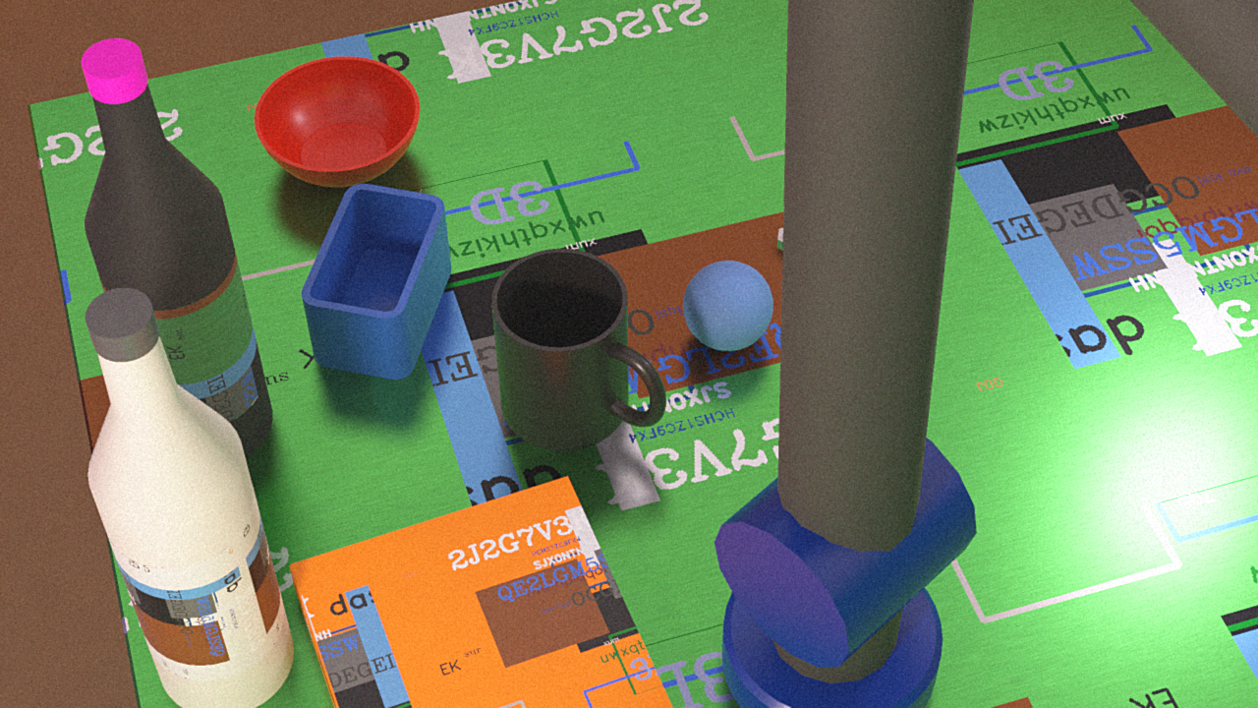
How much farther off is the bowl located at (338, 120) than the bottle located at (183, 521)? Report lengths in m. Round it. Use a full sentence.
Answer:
The extra depth of the bowl located at (338, 120) over the bottle located at (183, 521) is 0.4 m.
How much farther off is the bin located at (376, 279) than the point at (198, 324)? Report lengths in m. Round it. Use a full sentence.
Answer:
The extra depth of the bin located at (376, 279) over the point at (198, 324) is 0.2 m.
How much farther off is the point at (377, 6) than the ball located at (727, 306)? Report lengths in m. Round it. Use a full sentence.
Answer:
The extra depth of the point at (377, 6) over the ball located at (727, 306) is 1.3 m.
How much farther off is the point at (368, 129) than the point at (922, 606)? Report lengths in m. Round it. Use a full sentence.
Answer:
The extra depth of the point at (368, 129) over the point at (922, 606) is 0.3 m.
